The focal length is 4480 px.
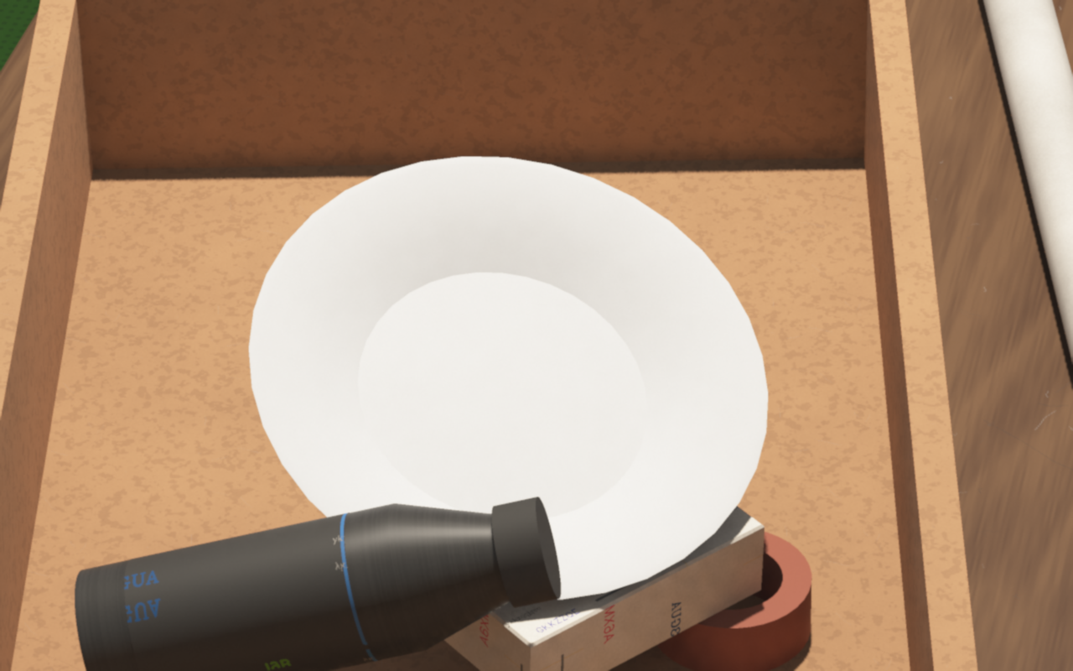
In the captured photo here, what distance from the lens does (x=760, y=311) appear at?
1523 millimetres

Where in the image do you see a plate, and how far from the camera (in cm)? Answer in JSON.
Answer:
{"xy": [512, 361], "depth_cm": 137.7}

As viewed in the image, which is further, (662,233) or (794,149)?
(794,149)

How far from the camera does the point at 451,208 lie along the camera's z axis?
1394mm

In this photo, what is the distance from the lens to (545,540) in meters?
1.28

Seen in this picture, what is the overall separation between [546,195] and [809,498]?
0.437 feet

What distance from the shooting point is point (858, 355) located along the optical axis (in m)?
1.50

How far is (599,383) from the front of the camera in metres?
1.38

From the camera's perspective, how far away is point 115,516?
1439 mm

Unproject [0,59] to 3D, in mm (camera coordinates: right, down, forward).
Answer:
(-387, -199, 3235)

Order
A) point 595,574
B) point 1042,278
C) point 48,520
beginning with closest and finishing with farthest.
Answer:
point 595,574 < point 48,520 < point 1042,278

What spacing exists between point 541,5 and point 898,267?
20.7 cm

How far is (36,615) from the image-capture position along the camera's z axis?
4.591 feet

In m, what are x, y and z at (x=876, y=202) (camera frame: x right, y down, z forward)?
(0.115, -0.045, 1.521)

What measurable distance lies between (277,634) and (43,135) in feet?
0.91

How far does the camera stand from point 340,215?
4.528 ft

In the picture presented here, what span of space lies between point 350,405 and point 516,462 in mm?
53

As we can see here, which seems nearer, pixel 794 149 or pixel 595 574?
pixel 595 574
